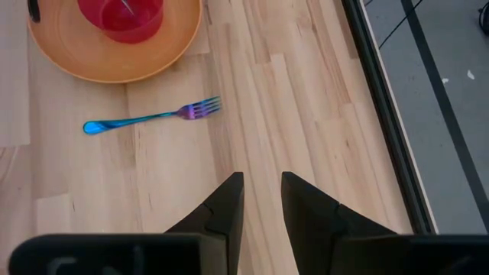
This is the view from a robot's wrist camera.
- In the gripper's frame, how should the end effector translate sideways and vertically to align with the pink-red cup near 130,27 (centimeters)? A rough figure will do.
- Left by 19 cm and up by 8 cm.
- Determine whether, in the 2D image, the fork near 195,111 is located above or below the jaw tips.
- Above.
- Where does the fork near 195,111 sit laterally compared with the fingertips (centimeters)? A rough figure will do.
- Left by 8 cm.
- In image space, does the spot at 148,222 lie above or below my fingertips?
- Below.
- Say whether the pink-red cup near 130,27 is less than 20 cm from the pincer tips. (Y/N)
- N.
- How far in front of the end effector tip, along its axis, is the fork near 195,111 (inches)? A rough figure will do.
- ~11 in.
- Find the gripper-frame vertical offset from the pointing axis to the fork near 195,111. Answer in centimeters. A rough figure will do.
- Down by 4 cm.
